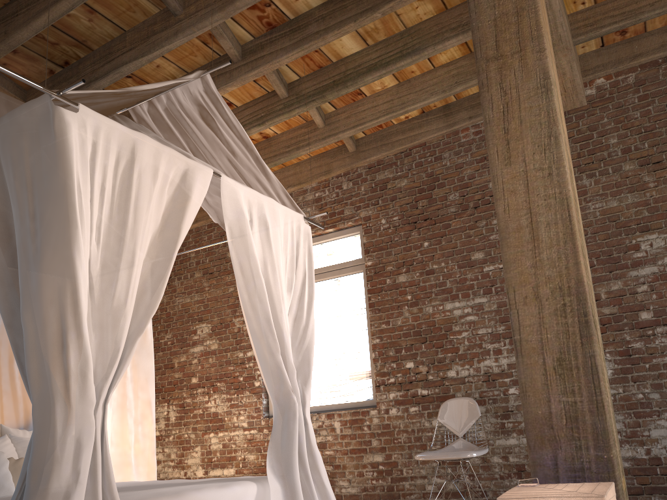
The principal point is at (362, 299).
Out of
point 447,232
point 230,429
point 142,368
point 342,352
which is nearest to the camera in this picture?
point 142,368

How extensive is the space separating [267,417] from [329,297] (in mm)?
1386

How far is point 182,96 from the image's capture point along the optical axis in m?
3.25

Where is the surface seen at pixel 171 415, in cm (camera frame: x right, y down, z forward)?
(-212, 129, 642)

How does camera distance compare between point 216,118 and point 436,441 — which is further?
point 436,441

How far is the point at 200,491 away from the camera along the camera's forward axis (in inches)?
110

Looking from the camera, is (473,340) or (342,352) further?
(342,352)

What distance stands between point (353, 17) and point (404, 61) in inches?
23.6

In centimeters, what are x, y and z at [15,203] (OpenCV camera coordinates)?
(-137, -38, 227)

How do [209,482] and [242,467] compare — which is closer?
[209,482]

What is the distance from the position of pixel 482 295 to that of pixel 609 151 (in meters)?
1.54

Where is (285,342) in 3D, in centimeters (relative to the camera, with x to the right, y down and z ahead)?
(-44, 24, 329)

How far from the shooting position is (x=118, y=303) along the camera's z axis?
232 centimetres

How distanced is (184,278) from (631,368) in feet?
15.6

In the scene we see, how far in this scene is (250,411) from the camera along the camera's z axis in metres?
5.92

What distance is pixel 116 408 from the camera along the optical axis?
4311 mm

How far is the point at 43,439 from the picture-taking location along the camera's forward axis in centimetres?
203

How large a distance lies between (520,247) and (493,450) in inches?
116

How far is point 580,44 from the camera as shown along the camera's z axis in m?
4.68

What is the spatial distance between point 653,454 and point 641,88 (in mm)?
2852

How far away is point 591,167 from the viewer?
4693 millimetres

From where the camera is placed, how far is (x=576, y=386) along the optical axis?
6.66ft

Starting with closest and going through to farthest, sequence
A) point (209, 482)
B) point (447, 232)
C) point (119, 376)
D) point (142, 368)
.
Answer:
point (119, 376)
point (209, 482)
point (142, 368)
point (447, 232)
